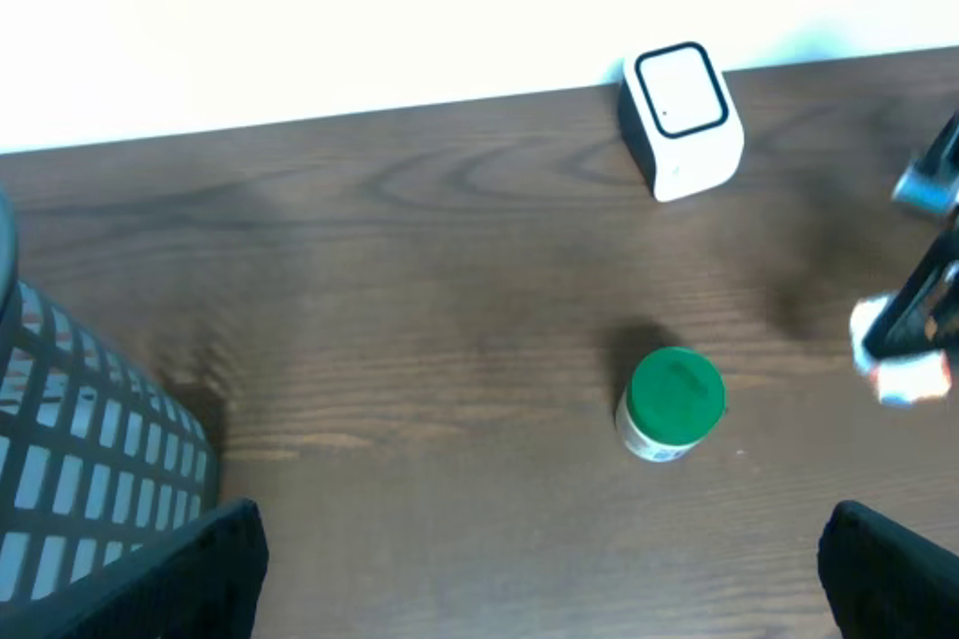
### What's the distance from the claw tips to the basket at pixel (87, 463)?
(A) 24.6 inches
(B) 5.6 inches
(C) 2.6 inches
(D) 11.7 inches
D

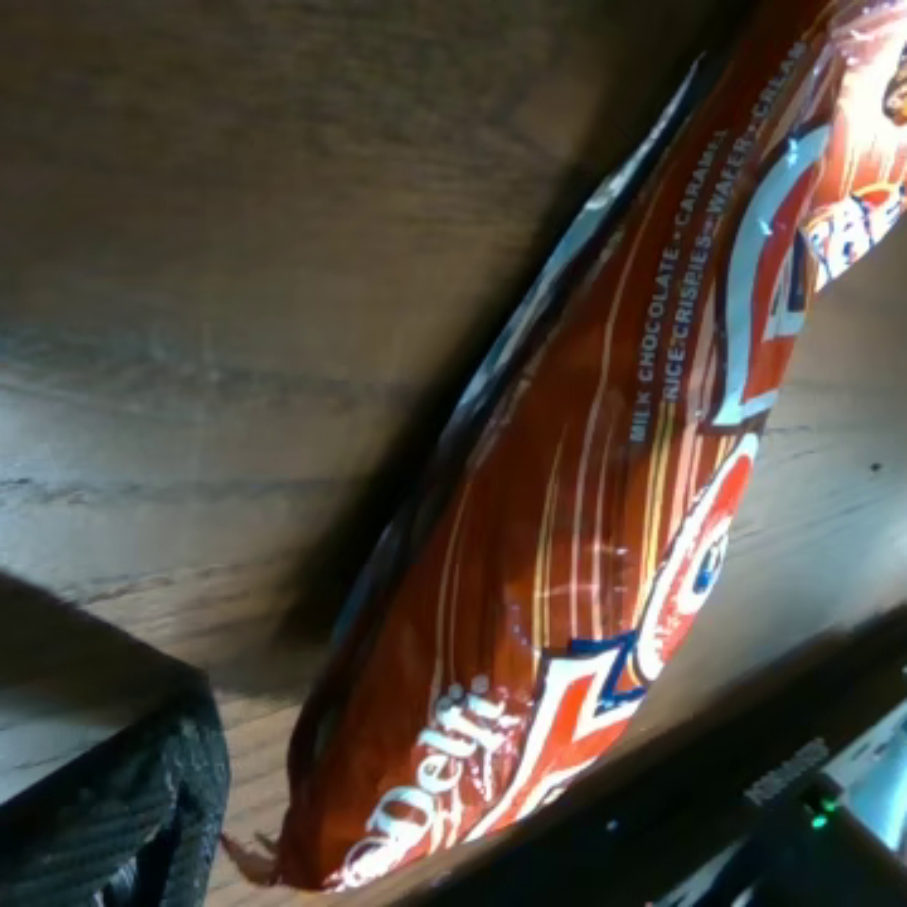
### What's the distance from the claw tips to the orange-red glossy packet at pixel (540, 575)?
(A) 0.9 inches
(B) 2.0 inches
A

